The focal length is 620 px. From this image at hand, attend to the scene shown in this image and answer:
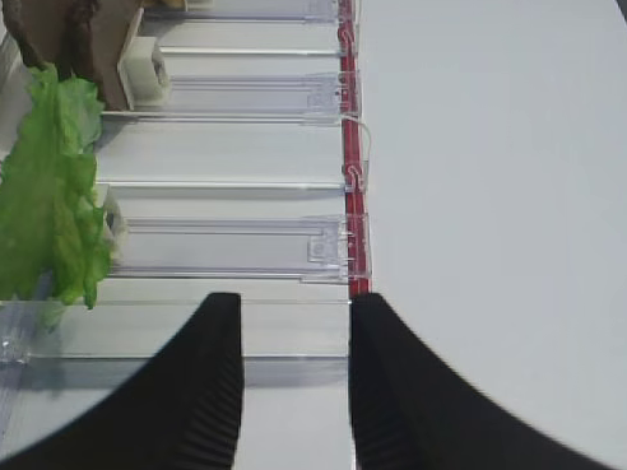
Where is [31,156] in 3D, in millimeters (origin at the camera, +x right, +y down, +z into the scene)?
(-118, -33, 257)

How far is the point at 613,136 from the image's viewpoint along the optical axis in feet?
1.278

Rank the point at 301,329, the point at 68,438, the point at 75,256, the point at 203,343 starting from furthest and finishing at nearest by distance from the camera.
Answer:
1. the point at 301,329
2. the point at 75,256
3. the point at 203,343
4. the point at 68,438

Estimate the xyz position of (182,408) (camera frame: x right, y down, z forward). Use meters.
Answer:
(-0.016, 0.021, 0.078)

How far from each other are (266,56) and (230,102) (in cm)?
4.9

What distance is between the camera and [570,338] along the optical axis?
12.29 inches

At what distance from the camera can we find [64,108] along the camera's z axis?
258mm

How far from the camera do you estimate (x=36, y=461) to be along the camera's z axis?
0.064 meters

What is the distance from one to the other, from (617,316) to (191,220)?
0.225 meters

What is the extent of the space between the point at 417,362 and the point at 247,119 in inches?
12.51

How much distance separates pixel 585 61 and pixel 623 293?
0.183 m

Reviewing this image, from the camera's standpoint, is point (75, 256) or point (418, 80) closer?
point (75, 256)

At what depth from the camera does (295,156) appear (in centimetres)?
37.0

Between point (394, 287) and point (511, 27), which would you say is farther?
point (511, 27)

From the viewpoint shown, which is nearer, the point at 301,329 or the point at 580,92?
the point at 301,329

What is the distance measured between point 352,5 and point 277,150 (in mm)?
149

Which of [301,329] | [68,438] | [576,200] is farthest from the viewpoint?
[576,200]

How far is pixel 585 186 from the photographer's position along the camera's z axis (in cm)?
36.6

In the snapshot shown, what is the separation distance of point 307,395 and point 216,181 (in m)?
0.135

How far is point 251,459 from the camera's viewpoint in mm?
276

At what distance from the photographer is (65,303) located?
26.9 centimetres

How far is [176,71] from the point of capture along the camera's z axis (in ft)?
1.350

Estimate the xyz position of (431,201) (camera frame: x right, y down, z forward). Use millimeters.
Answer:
(67, -19, 356)
